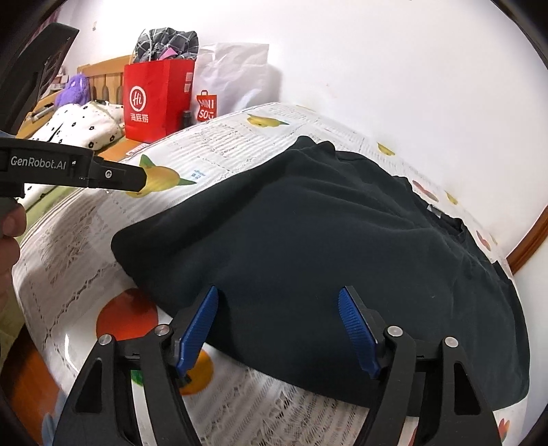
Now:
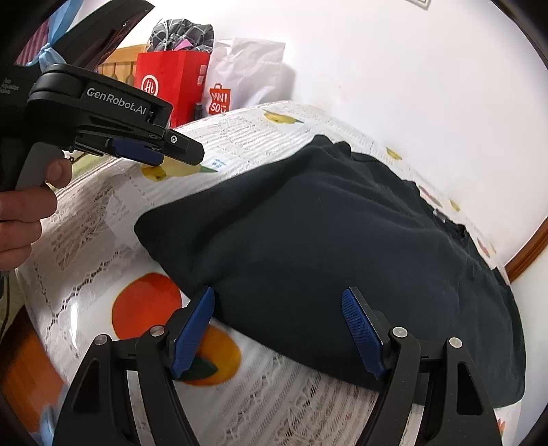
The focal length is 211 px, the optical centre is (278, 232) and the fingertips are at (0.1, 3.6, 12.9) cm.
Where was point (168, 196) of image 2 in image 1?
[147, 212]
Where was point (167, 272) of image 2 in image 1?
[144, 288]
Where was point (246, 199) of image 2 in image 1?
[215, 213]
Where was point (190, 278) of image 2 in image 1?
[170, 290]
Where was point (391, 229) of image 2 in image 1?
[374, 232]
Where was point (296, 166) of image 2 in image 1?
[270, 173]
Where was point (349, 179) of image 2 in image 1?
[331, 181]
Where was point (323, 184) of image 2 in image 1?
[301, 189]
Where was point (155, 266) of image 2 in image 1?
[132, 283]
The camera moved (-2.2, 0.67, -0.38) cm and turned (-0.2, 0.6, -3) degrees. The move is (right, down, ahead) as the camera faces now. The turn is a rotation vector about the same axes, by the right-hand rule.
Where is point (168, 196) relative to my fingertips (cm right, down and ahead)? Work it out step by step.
Match in image 1: (147, 212)
Lens distortion: too large to triangulate
Estimated depth ≈ 16.4 cm
Right of the camera ≈ -9.6 cm
Down from the camera ≈ -3.2 cm
From the fingertips = (right, down, depth) - fingertips = (-9.6, -3.2, 16.4) - (0.1, 3.6, 12.9) = (-9.7, -6.8, 3.5) cm
Would the fingertips close on that exact spot? no
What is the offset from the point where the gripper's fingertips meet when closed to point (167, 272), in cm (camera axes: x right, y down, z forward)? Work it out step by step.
Match in image 1: (144, 288)
Lens distortion: too large to triangulate
Estimated depth ≈ 11.6 cm
Right of the camera ≈ -6.8 cm
Down from the camera ≈ 2.5 cm
From the fingertips = (right, down, depth) - fingertips = (-6.8, 2.5, 11.6) - (0.1, 3.6, 12.9) = (-6.9, -1.1, -1.3) cm
Would the fingertips close on that exact spot? no
